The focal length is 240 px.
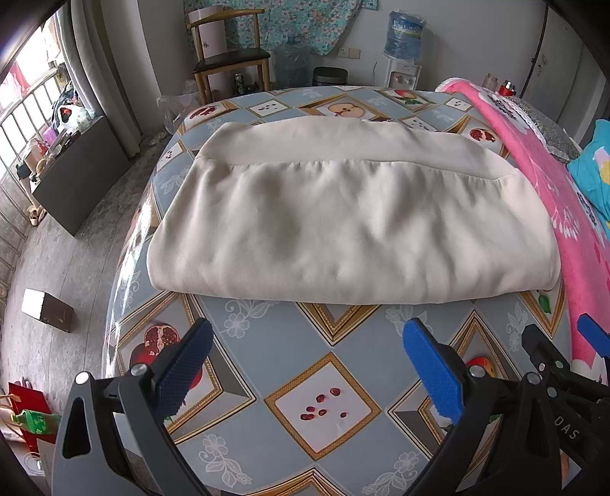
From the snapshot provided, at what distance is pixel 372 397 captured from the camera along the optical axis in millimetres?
158

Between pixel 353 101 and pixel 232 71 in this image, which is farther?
pixel 232 71

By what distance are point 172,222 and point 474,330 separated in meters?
0.33

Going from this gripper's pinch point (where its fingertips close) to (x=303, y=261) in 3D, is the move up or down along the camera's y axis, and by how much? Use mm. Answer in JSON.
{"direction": "up", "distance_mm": 31}

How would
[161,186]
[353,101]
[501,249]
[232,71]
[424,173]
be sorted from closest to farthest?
[501,249]
[424,173]
[161,186]
[353,101]
[232,71]

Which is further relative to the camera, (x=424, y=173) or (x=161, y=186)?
(x=161, y=186)

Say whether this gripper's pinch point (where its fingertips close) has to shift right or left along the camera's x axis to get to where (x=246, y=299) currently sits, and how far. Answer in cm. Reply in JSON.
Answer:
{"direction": "left", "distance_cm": 4.9}

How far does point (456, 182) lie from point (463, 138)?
11.6 centimetres

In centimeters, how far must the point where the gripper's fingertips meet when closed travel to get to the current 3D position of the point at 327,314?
6.8

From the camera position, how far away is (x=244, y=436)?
14.1 cm

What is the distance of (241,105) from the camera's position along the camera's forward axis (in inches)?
15.50

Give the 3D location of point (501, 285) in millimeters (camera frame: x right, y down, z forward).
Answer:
(197, 29, 174)

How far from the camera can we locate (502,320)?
0.599ft

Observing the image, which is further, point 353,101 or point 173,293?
point 353,101

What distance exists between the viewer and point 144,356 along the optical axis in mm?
170

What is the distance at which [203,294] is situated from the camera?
0.19 meters

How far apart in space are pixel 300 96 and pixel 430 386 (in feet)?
1.66

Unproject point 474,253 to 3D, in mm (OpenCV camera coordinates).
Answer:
(160, -3, 181)

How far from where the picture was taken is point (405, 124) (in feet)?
1.17

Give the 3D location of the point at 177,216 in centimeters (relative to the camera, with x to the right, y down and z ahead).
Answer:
(-13.4, -4.2, 21.8)

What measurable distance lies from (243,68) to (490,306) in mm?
1935

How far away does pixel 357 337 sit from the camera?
18.4cm

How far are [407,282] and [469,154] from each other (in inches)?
9.90

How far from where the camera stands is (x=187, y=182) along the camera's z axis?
0.24 metres

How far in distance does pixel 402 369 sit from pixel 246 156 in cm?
28.7

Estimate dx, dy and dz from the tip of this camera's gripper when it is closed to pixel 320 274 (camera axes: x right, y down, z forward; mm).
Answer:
(12, -22, 48)

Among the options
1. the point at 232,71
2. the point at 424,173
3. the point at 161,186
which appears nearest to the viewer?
the point at 424,173
